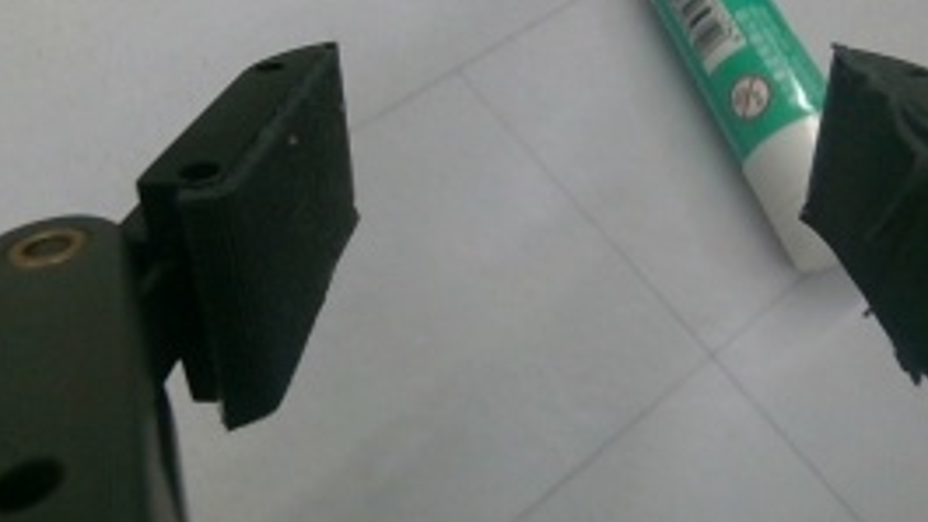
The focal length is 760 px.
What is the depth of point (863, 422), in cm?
15.2
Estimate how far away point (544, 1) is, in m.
0.205
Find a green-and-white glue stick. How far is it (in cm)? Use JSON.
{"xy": [758, 75], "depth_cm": 16.6}
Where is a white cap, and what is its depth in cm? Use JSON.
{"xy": [775, 166], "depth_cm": 16.0}
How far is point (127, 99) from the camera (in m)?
0.186
